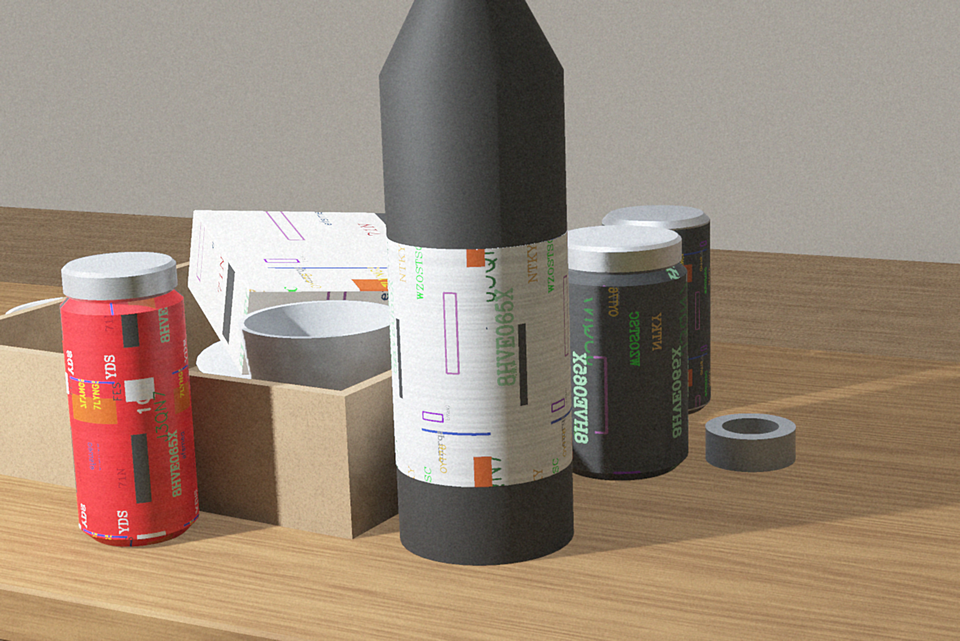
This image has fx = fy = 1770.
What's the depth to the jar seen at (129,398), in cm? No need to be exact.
87 centimetres
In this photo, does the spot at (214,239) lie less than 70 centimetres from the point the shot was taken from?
no
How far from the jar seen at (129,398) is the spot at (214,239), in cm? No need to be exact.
26 centimetres
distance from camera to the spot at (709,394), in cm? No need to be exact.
110 centimetres
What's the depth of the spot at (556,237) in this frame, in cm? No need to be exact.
84 centimetres
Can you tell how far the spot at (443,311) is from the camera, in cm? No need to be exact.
83 centimetres
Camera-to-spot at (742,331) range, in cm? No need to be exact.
469 centimetres
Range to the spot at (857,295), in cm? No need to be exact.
506 centimetres
